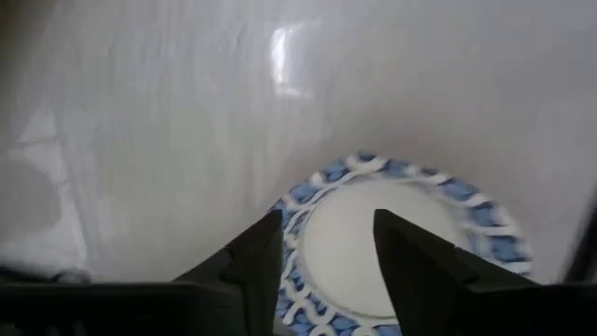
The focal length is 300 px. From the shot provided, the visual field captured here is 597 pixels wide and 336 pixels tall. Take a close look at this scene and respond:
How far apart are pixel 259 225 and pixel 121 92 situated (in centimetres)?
23.5

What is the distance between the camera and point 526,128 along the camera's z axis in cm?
19.8

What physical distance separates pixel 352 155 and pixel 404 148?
0.038 m

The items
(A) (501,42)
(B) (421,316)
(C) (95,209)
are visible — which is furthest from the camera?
(C) (95,209)

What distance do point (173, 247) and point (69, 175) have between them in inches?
5.09

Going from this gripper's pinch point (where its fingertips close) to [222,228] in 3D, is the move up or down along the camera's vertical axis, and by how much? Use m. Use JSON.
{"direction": "down", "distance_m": 0.033}

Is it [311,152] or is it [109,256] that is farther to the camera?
[109,256]

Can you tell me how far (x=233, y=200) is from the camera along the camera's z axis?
26.5 centimetres

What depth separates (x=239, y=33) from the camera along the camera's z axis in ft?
0.720

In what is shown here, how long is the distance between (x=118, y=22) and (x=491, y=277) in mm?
292

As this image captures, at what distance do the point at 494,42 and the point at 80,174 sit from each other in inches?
14.48

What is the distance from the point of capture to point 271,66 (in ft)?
0.727

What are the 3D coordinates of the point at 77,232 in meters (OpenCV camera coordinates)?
(-0.243, 0.067, 0.325)

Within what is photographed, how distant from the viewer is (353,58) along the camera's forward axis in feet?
0.680

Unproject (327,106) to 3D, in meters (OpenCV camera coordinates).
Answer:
(0.020, -0.047, 0.221)

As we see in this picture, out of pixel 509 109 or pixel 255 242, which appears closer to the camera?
pixel 255 242

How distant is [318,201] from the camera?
23.6 centimetres

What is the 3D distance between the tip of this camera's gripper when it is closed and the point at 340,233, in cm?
14.0

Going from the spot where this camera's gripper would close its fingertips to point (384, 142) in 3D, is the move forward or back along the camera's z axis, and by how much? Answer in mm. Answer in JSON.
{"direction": "forward", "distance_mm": 111}

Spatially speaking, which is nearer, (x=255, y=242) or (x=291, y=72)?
(x=255, y=242)

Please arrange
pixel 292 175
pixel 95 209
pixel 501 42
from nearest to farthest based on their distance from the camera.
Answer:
1. pixel 501 42
2. pixel 292 175
3. pixel 95 209

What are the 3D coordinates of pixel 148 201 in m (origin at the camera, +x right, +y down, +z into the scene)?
(-0.146, 0.029, 0.288)

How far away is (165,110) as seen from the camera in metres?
0.254

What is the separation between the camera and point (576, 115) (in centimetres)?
19.0

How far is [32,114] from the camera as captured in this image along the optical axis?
0.288m

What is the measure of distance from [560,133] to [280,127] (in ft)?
0.623

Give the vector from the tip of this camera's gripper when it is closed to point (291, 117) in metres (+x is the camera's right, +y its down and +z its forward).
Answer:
(-0.017, -0.060, 0.121)
